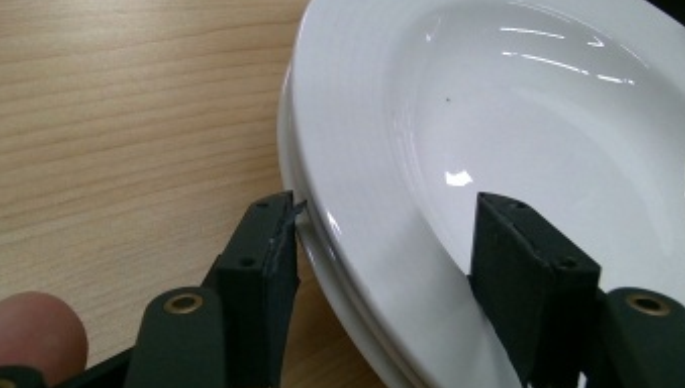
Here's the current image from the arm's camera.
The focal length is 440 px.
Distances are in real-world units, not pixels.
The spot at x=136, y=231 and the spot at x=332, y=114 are 7.1 centimetres apart.
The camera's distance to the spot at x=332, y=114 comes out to 10.4 centimetres.
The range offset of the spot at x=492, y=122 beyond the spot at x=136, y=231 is 4.4 centimetres.
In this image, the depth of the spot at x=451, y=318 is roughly 8.8 centimetres.
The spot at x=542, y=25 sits 18.2 centimetres from the camera.
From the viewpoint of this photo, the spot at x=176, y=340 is 5.9 centimetres away.
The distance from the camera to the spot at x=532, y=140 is 17.7 centimetres.
